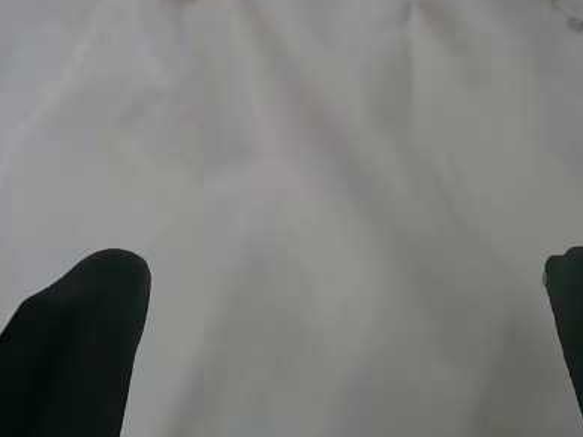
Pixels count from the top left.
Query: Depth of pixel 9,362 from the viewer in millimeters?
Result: 65 millimeters
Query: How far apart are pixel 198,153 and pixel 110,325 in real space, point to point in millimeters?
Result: 105 millimeters
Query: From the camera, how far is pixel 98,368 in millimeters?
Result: 75 millimeters
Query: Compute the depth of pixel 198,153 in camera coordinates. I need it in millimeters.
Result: 181 millimeters
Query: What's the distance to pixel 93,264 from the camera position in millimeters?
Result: 91 millimeters
